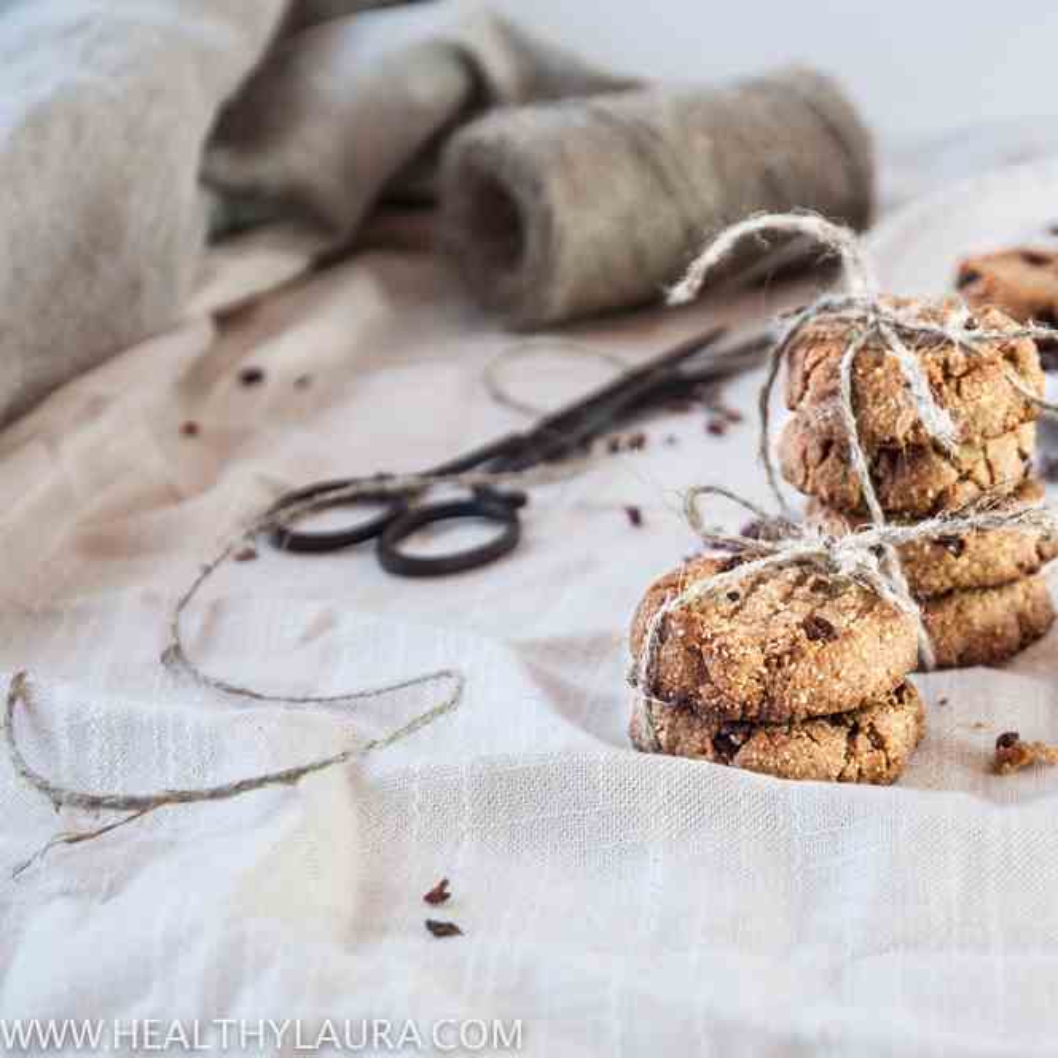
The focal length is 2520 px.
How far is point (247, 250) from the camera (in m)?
0.691
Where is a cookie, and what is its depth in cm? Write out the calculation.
Position in the image: (802, 741)
Opposite edges: (633, 741), (920, 738)
Apparent span = √((920 − 633)² + (741 − 738)²) = 287 px
Actual span ≈ 5.1 cm
Distance = focal length × actual span ÷ apparent span = 2520 × 5.1 ÷ 287 = 44.8 cm
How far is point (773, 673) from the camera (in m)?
0.436
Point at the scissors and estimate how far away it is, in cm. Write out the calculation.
Position in the image: (504, 461)
Opposite edges: (279, 547), (767, 341)
Apparent span = √((767 − 279)² + (547 − 341)²) = 530 px
Actual span ≈ 12.5 cm
Distance = focal length × actual span ÷ apparent span = 2520 × 12.5 ÷ 530 = 59.4 cm
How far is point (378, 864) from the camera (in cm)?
44.1
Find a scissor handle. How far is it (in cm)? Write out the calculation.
Position in the image: (450, 512)
Opposite edges: (378, 558), (528, 501)
Apparent span = √((528 − 378)² + (558 − 501)²) = 160 px
Actual span ≈ 3.5 cm
Distance = focal length × actual span ÷ apparent span = 2520 × 3.5 ÷ 160 = 55.1 cm
